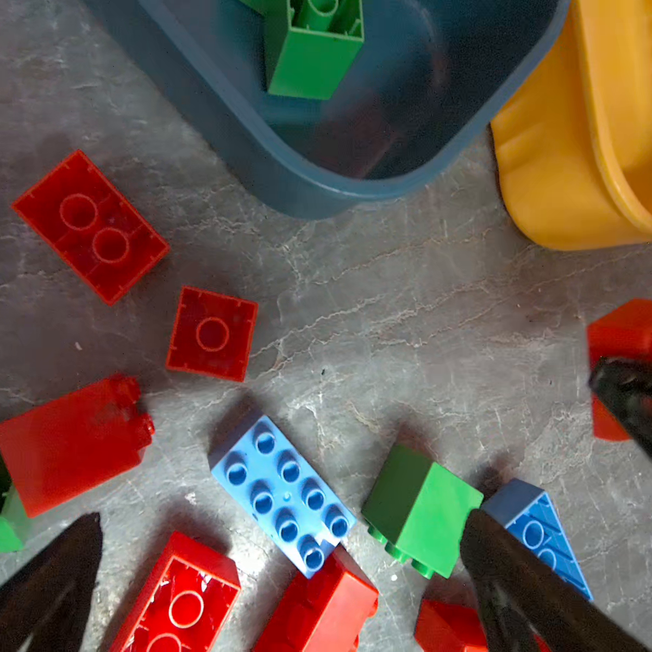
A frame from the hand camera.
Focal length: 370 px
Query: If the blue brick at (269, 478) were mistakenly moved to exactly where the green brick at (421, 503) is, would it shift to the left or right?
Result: right
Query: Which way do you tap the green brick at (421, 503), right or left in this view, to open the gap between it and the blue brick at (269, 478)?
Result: right
